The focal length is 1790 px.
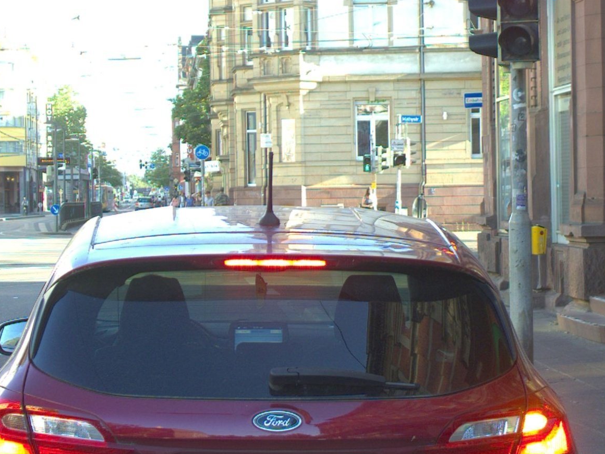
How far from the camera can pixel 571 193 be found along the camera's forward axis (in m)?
19.9

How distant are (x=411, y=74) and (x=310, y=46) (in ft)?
12.0

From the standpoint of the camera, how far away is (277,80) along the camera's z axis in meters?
63.2

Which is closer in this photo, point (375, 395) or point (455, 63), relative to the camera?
point (375, 395)

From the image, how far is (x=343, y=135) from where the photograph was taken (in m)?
62.8

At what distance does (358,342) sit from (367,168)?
5863 cm

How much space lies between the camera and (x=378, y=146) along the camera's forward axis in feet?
207

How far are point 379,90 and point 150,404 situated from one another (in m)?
58.7

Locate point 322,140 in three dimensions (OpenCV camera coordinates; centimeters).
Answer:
(70, -303, 6289)

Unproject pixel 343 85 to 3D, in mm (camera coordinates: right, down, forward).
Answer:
(1448, -4922, 62757)

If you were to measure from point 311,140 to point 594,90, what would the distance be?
1785 inches

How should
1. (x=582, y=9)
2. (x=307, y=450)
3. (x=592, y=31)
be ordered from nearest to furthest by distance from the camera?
(x=307, y=450) → (x=592, y=31) → (x=582, y=9)

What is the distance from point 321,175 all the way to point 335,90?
9.90ft

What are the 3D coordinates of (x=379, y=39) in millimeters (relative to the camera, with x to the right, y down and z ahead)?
(2732, -6567, 63201)

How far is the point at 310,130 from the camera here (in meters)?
63.1

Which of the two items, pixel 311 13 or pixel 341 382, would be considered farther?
pixel 311 13

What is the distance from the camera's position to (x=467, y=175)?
205 feet

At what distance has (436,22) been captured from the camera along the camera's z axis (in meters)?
62.5

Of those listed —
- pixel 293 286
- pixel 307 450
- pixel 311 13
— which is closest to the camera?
pixel 307 450

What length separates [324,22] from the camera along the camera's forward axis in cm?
6271

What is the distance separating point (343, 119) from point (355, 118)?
40 cm

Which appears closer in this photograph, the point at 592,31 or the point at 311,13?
the point at 592,31

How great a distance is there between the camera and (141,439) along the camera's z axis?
4.17 m
